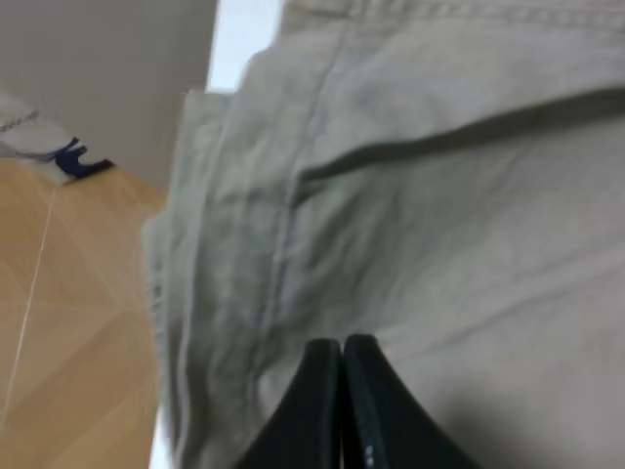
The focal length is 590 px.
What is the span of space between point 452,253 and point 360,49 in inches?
2.60

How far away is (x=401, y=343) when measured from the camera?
17.2 centimetres

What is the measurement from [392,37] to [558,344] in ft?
0.33

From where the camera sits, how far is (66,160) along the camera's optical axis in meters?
0.98

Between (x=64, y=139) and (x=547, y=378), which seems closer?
(x=547, y=378)

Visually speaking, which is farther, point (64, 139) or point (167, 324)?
point (64, 139)

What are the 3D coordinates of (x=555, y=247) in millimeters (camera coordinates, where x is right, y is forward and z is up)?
(71, 176, -4)

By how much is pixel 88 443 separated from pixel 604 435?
0.91 m

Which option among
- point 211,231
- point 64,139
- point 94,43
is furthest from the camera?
point 64,139

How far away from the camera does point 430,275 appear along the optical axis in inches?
6.92

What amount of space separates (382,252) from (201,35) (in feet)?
1.18

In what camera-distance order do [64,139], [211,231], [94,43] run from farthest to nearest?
[64,139], [94,43], [211,231]

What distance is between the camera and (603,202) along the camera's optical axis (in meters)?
0.18

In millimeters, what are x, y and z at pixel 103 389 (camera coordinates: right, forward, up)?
(-326, 936, -245)

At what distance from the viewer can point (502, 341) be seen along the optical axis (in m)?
0.17

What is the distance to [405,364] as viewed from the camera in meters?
0.17

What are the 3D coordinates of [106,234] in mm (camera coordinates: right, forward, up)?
(-348, 1015, -4)

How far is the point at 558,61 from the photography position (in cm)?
17.3

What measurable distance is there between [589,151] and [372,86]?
69 millimetres

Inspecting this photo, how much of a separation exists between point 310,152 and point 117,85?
462 millimetres

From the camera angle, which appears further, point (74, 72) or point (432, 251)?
point (74, 72)

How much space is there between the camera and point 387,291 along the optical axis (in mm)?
174

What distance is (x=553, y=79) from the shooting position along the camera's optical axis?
6.68 inches
